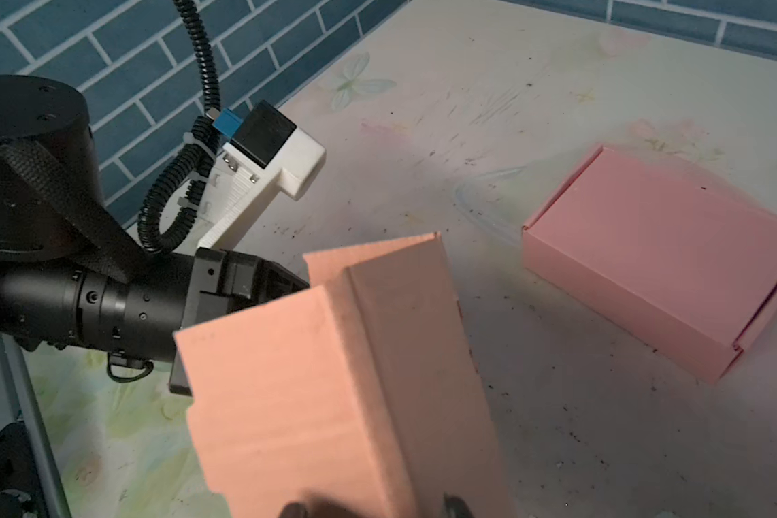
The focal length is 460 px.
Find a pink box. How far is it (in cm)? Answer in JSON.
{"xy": [688, 265], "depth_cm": 30.5}
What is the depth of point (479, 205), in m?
0.439
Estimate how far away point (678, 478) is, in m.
0.277
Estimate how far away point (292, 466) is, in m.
0.094
